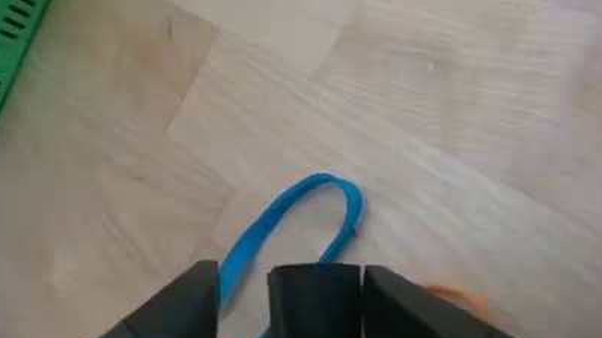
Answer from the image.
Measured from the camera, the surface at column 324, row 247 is 16 centimeters away.
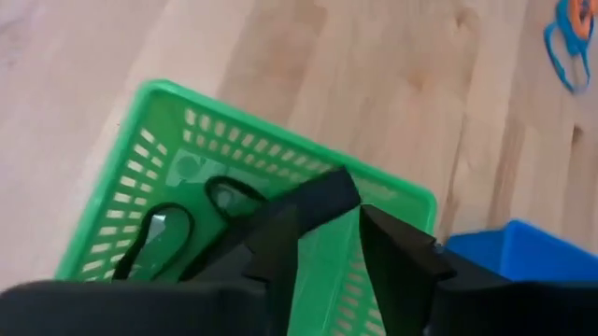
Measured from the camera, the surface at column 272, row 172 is 18 centimeters away.
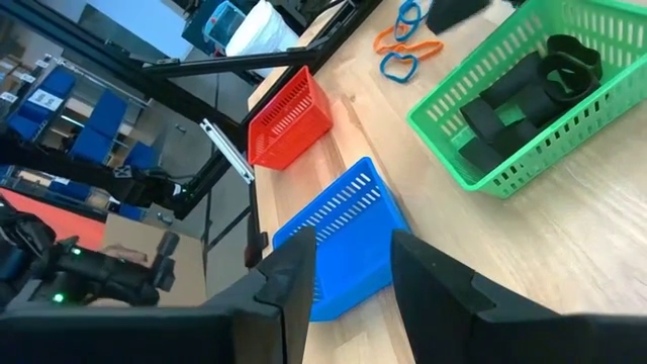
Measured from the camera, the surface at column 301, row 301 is 8 centimeters away.
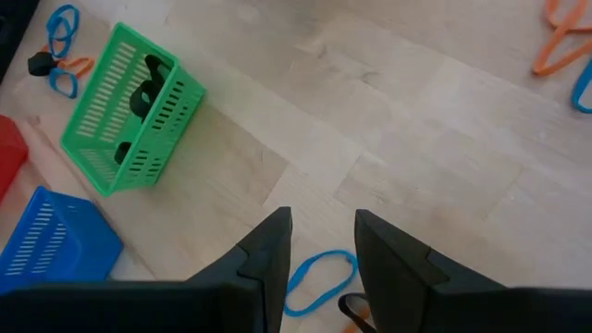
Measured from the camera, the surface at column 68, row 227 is 30 centimeters away.
